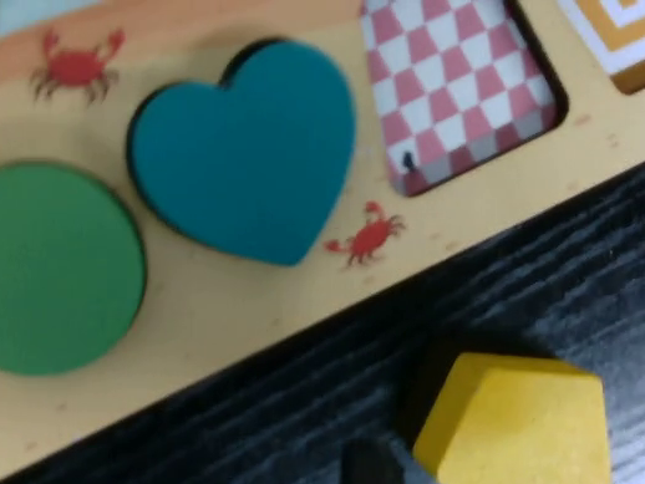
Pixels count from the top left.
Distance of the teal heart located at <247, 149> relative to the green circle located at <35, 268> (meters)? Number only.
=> 0.040
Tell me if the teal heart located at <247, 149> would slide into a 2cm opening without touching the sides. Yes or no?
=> No
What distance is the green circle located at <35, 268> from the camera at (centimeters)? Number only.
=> 12.3
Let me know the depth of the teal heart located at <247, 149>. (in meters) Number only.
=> 0.125
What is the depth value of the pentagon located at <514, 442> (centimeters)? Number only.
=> 14.4
